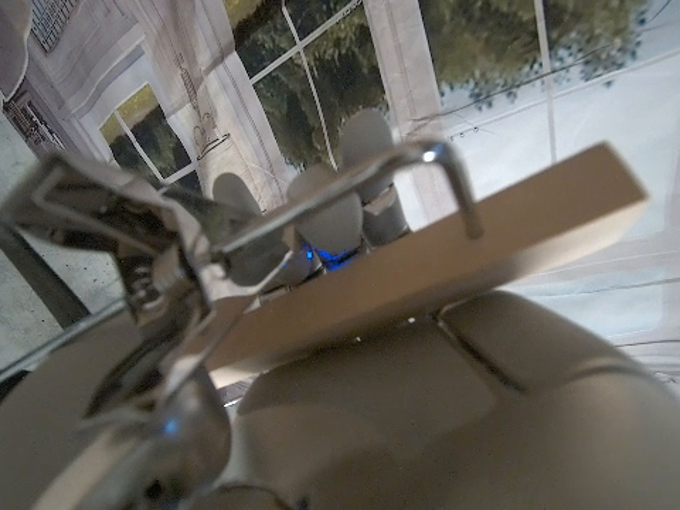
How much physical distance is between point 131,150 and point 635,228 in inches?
26.76

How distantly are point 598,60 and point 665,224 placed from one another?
0.550ft

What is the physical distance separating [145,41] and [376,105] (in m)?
0.353

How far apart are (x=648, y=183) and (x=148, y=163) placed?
0.640 meters

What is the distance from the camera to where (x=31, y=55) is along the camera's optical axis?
47.7 centimetres

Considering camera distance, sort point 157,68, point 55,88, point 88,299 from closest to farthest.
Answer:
point 157,68
point 55,88
point 88,299

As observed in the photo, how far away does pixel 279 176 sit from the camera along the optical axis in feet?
1.351

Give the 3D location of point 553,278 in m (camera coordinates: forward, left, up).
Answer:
(0.378, -0.229, -0.024)

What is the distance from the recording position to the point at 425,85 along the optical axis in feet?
0.961

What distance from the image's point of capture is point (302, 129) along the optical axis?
14.46 inches

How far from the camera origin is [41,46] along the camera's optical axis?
46.4 cm

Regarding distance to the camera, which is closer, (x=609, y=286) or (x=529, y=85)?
(x=529, y=85)

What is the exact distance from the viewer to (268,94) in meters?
0.368

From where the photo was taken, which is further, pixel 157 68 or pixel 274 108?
pixel 157 68

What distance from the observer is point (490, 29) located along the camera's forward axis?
10.33 inches

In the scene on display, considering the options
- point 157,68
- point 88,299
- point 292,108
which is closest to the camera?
point 292,108

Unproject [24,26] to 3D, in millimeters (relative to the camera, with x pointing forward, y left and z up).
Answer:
(451, 503, 336)

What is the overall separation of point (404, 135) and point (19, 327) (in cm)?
83.5

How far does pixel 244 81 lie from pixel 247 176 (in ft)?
0.366

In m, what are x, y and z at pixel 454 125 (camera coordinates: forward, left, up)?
(0.298, -0.099, 0.105)

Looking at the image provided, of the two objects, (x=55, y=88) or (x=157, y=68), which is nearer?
(x=157, y=68)

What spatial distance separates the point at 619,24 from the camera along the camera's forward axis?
242 millimetres

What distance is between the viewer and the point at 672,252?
0.342 metres
